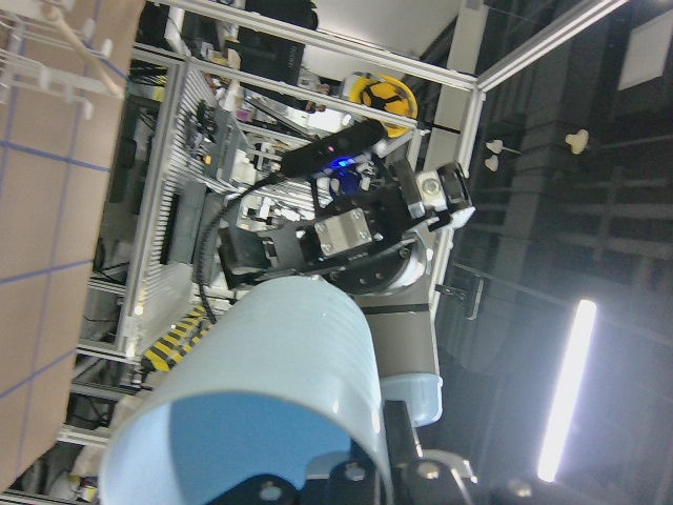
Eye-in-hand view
Who is nearer to the camera, the cup at [262, 410] or pixel [59, 328]? Answer in a sentence.
From the camera's viewpoint, the closer of the cup at [262, 410] and pixel [59, 328] is the cup at [262, 410].
Pixel [333, 448] closer than pixel [12, 193]?
Yep
Depth of pixel [319, 458] from the viewer? Tell me briefly.
Along the camera's viewing axis, pixel [319, 458] is 0.131m out.
I'm trying to tell which is farther from the camera, pixel [75, 441] or pixel [52, 60]. Tell me briefly.
For pixel [75, 441] versus pixel [52, 60], the deeper object is pixel [75, 441].
The cup at [262, 410] and pixel [75, 441]: distance? Tell me briefly.
From the cup at [262, 410] to pixel [75, 441] it is 1.404m.
What distance separates pixel [27, 91] from the camera? Tell me briefly.
The distance between the lens and pixel [27, 91] is 0.825m.
